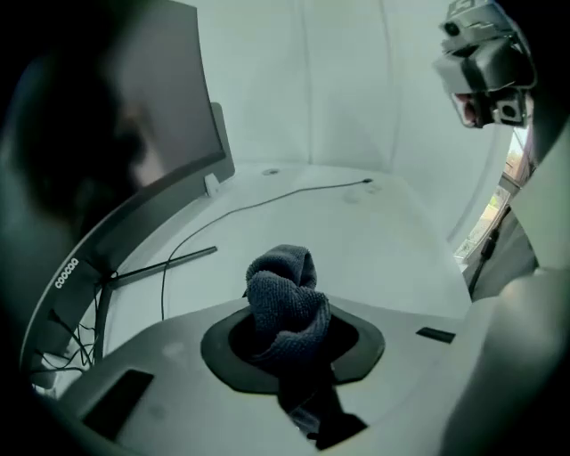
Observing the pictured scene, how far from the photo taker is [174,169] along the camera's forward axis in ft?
0.502

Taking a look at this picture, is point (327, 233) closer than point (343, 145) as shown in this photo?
Yes

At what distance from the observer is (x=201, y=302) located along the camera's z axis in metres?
0.134

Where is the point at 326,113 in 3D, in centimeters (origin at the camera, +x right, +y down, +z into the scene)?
(14.3, -40.9, 38.5)

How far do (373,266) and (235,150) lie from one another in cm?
71.2

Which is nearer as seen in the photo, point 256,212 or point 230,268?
point 230,268

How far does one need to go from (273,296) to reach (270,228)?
0.170 m

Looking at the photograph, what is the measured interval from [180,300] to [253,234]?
145 mm

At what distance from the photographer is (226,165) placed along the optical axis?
362 mm

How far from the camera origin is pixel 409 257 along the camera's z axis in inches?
6.44

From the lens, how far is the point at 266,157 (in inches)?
22.21

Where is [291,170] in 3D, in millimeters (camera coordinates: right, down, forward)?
(19, -210, 471)

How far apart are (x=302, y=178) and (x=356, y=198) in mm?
181

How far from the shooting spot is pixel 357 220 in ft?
0.785

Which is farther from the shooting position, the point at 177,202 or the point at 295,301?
the point at 177,202

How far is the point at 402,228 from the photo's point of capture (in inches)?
8.45

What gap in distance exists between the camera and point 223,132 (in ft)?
1.041

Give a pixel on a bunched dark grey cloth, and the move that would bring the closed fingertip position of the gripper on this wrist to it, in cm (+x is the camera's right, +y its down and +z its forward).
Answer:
[287,307], offset (-0.8, -0.9, -4.2)
